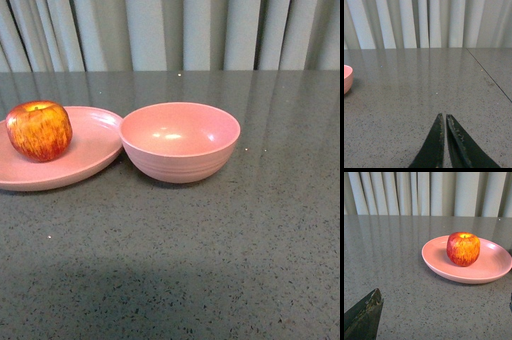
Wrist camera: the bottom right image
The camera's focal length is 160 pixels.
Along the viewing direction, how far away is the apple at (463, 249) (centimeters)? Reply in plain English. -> It's roughly 30.0 cm from the lens.
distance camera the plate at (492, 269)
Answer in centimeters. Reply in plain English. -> The depth is 32.9 cm.
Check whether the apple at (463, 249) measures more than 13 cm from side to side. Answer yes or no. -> no
